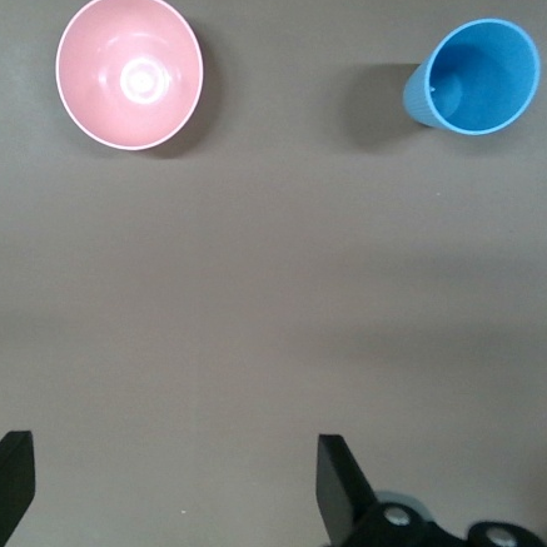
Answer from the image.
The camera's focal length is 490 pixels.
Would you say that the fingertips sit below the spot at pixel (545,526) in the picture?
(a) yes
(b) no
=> b
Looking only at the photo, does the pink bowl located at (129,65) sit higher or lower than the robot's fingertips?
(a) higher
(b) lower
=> a
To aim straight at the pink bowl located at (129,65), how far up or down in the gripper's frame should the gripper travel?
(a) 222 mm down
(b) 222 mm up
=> b
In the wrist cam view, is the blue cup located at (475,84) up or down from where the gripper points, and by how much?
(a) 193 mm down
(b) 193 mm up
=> b
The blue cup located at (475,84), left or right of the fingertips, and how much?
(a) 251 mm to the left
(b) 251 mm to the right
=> b
